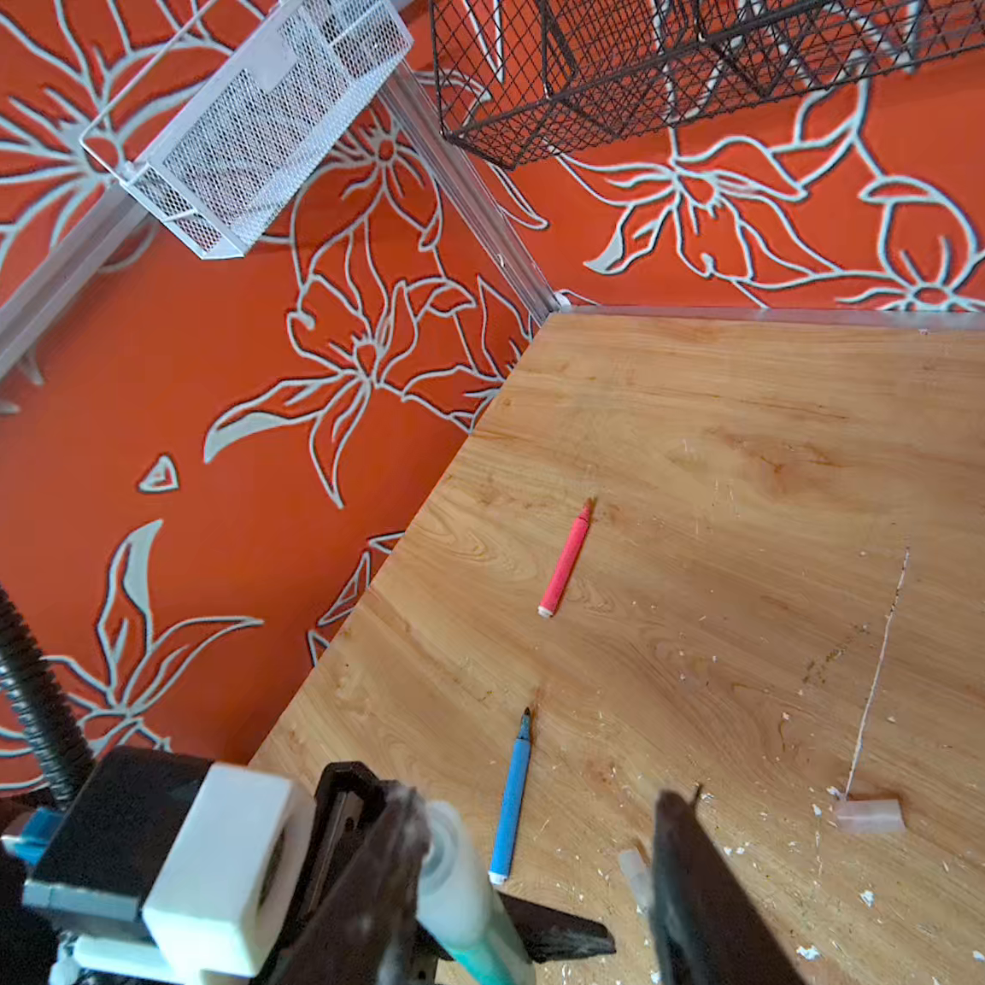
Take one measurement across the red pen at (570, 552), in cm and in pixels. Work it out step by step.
True size ≈ 12.4 cm
Edge pixels: (544, 616), (593, 498)
Apparent size = √((593 − 544)² + (616 − 498)²) = 128 px
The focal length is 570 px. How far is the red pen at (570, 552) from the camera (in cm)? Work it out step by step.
Depth = focal length × true size / apparent size = 570 × 12.4 / 128 = 55.2 cm
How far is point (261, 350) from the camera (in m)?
0.65
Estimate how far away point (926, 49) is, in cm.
36.8
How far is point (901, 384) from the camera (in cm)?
47.6
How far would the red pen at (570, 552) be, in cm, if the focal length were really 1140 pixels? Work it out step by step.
Depth = focal length × true size / apparent size = 1140 × 12.4 / 128 = 110.4 cm
